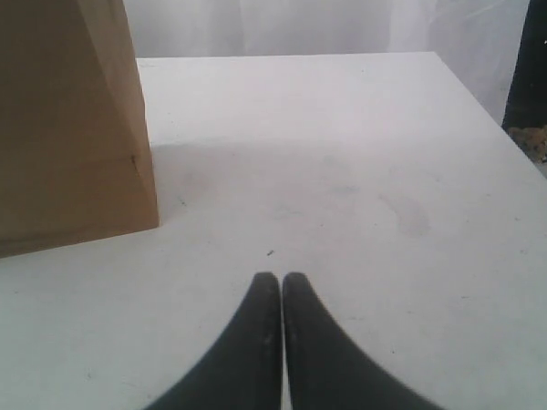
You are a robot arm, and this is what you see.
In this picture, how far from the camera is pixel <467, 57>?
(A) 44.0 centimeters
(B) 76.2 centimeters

B

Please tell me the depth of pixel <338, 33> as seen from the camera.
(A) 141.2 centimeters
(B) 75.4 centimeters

B

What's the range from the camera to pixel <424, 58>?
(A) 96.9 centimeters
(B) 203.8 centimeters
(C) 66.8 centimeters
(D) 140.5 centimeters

C

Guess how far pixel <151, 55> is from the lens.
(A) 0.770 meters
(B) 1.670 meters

A

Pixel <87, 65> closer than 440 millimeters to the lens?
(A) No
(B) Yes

B

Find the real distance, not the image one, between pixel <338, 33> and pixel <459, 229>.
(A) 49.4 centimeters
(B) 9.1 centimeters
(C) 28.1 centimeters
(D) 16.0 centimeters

A

